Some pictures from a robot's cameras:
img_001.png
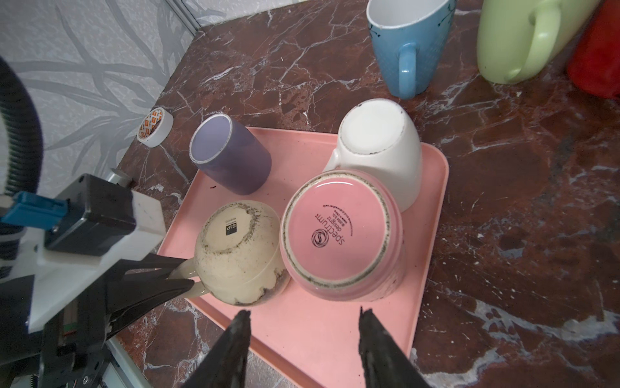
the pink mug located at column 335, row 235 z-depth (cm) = 15
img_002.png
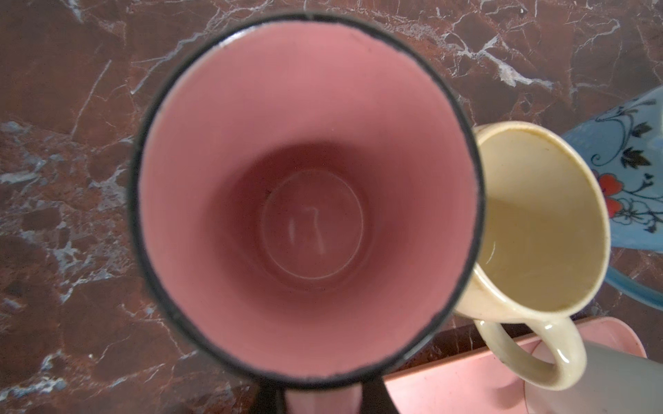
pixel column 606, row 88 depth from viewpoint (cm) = 25
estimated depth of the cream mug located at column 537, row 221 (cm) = 13
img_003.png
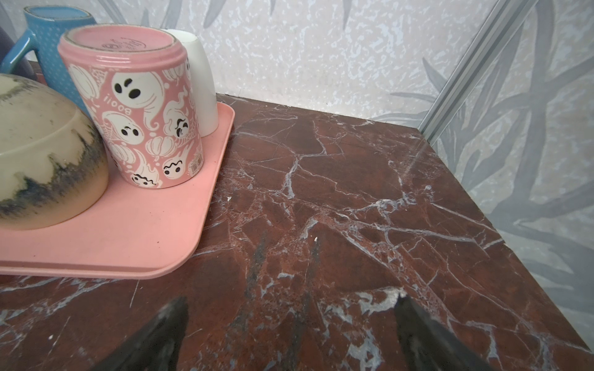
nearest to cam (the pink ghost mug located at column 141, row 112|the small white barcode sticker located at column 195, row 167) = pink ghost mug
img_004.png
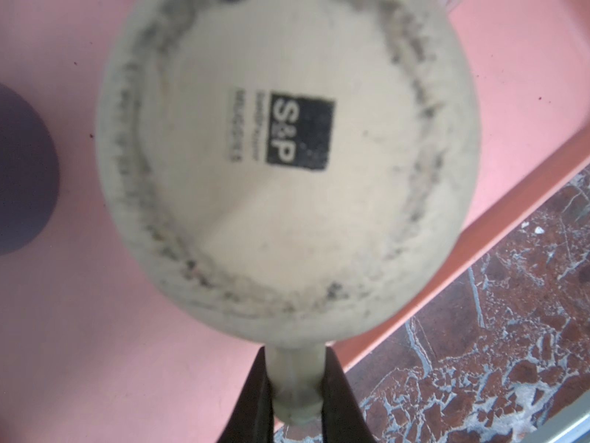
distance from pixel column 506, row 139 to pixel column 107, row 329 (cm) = 23
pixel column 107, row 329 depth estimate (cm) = 14
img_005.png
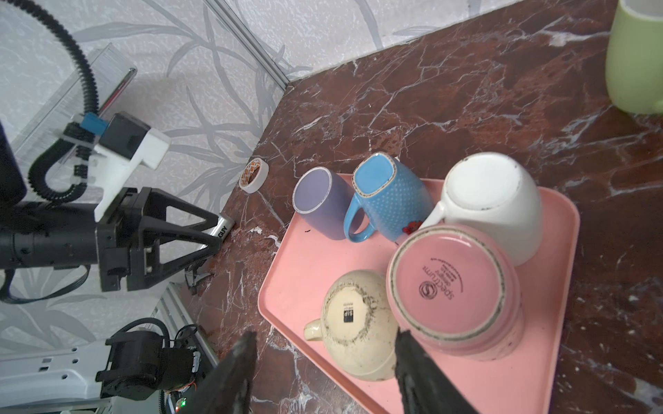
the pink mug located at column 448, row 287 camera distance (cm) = 16
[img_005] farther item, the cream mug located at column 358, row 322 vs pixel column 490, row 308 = cream mug located at column 358, row 322
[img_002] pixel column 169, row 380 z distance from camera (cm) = 15
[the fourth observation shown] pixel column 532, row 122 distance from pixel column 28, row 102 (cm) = 25
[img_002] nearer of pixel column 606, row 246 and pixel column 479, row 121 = pixel column 606, row 246
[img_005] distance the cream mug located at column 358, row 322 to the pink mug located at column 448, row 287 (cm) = 9
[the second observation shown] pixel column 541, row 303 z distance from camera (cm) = 11
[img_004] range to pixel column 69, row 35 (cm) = 12
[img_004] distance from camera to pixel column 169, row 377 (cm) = 15
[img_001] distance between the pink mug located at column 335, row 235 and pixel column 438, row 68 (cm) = 28
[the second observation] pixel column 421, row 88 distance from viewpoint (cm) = 6
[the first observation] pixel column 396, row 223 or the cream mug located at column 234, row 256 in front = pixel column 396, row 223
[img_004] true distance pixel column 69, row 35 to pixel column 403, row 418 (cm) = 26
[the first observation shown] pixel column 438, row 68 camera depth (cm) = 29
